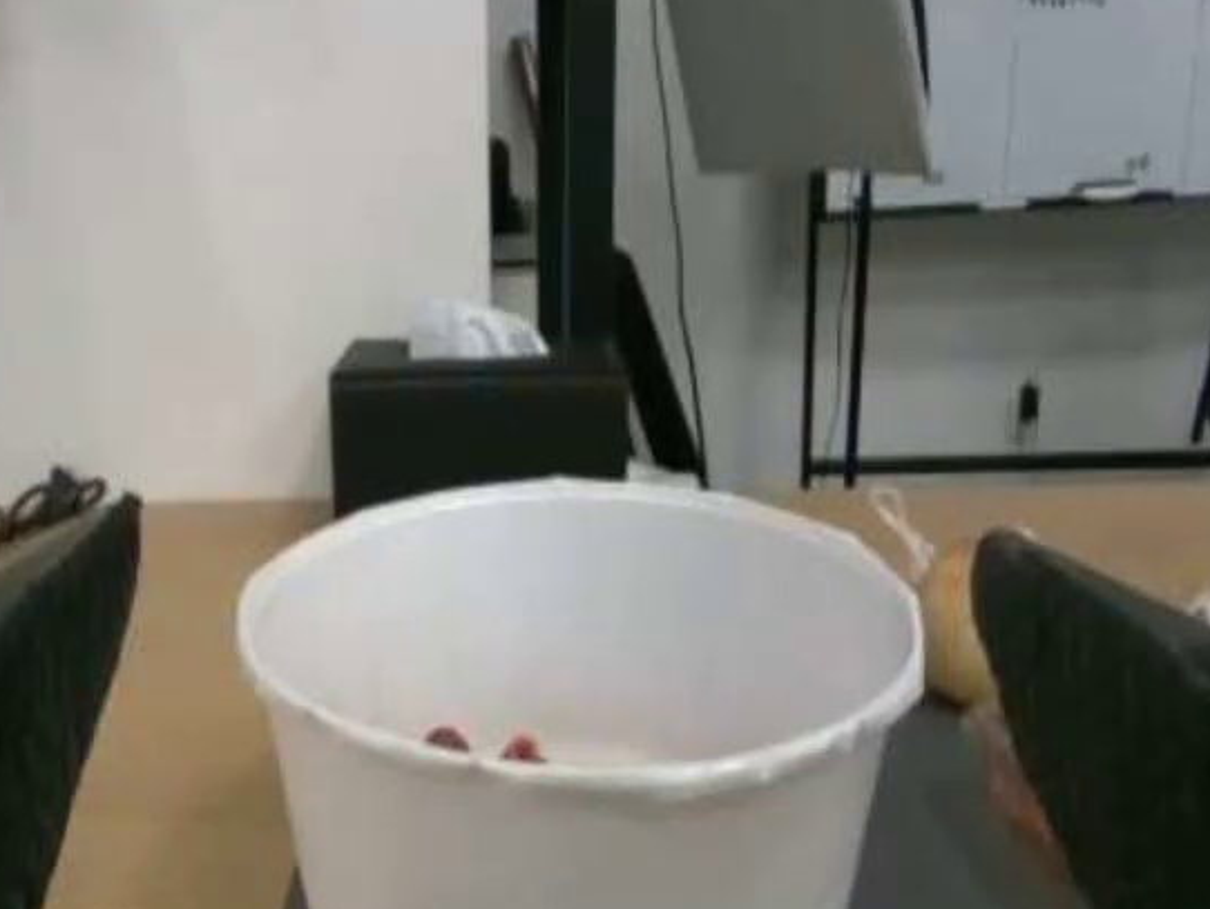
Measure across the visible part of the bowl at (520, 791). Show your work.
True size ≈ 17.2 cm
Opposite edges: (284, 791), (874, 791)
Apparent size = 874 - 284 = 590 px
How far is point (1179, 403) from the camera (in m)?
3.015
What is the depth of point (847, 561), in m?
0.387
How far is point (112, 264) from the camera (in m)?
0.813
